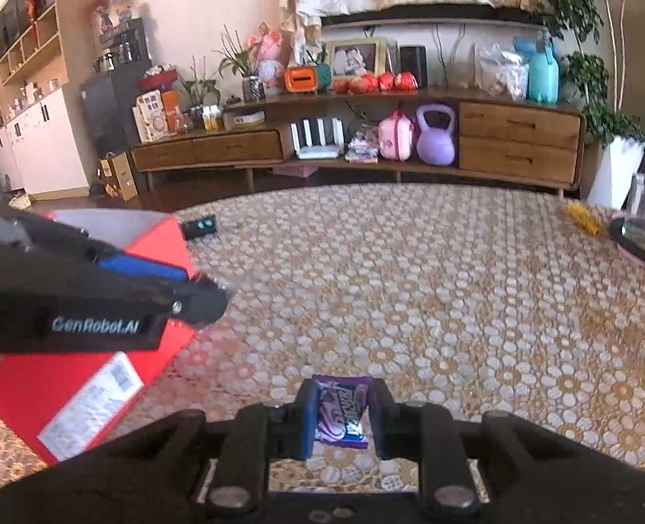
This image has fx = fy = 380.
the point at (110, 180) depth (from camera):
7.6ft.
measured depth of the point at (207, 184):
7.3ft.
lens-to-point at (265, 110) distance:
6.2ft.
